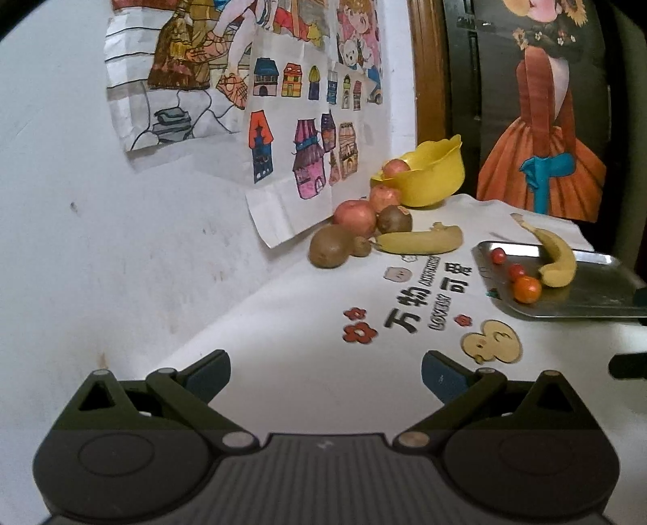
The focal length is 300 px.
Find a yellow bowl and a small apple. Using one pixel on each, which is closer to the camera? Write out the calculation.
Yellow bowl: pixel (436, 175), depth ≈ 52.7 cm
Small apple: pixel (356, 215), depth ≈ 43.7 cm
Comparison: 43.7 < 52.7
Answer: small apple
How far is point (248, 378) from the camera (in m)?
0.219
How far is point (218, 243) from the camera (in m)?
0.279
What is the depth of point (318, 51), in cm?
33.7
